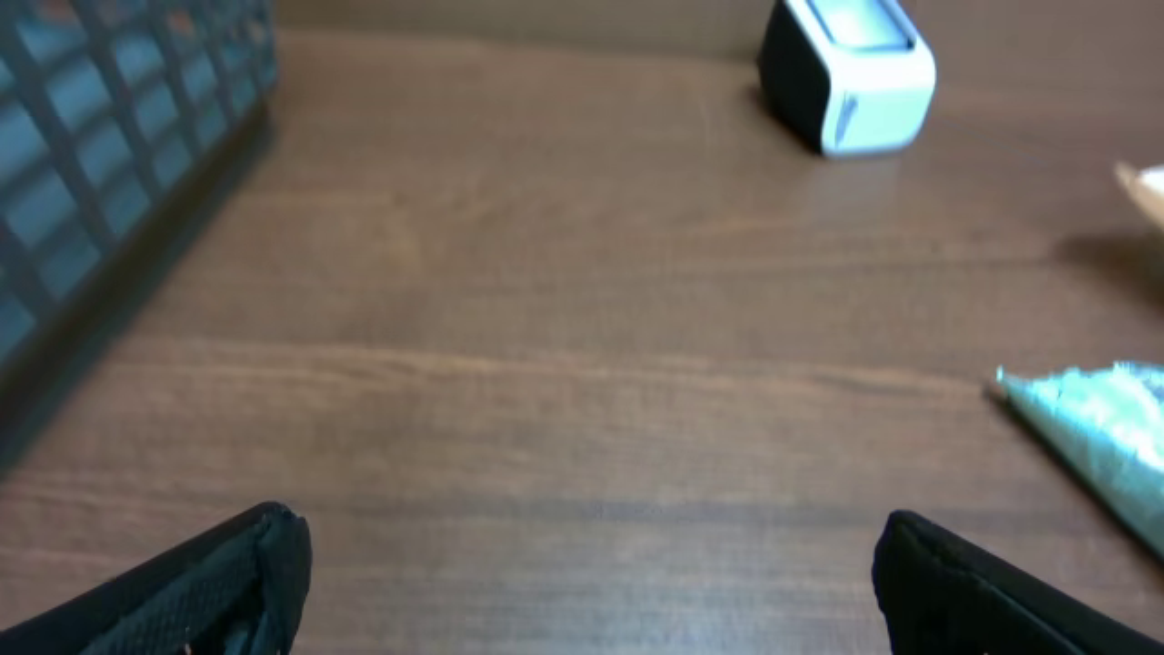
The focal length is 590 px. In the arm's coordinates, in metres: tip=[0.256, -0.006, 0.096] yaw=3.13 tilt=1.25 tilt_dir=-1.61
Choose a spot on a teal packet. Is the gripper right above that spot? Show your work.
Teal packet: at (1093, 410)
Where the gripper would land: below the picture
Error right in the picture ≈ 0.215 m
Error up in the picture ≈ 0.103 m
Picture right, in the arm's axes = (cos(yaw), sin(yaw)) = (cos(3.13), sin(3.13)) = (-1.000, 0.012)
Picture up, in the arm's axes = (-sin(yaw), cos(yaw)) = (-0.012, -1.000)
Move = error right · picture right + error up · picture up = 0.215 · (-1.000, 0.012) + 0.103 · (-0.012, -1.000) = (-0.216, -0.100) m
Goal = tip + move = (0.256, -0.006) + (-0.216, -0.100) = (0.040, -0.106) m
Length of the move = √((-0.216)² + (-0.100)²) = 0.238 m
Lined up (within 0.02 m)? 0.238 ≥ 0.02, so no
